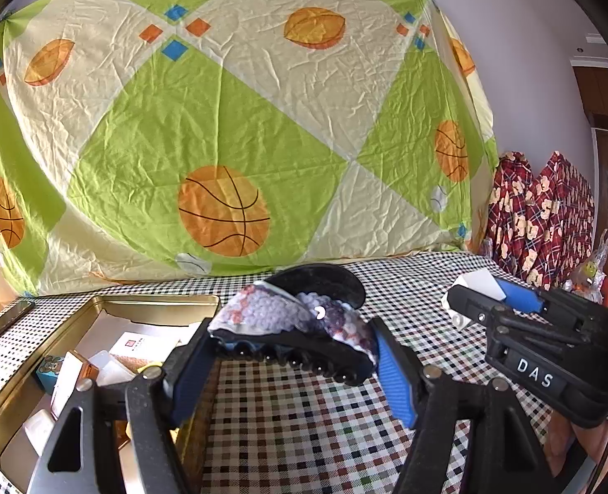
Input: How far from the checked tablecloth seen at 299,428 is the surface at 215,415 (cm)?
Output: 7.2 centimeters
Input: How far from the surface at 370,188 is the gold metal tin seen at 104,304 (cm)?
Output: 50.2 centimeters
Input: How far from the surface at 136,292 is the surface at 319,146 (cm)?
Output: 42.7 centimeters
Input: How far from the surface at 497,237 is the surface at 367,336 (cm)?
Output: 78.4 centimeters
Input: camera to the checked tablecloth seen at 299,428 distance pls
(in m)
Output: 0.164 meters
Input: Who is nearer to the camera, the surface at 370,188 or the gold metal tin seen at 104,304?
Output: the gold metal tin seen at 104,304
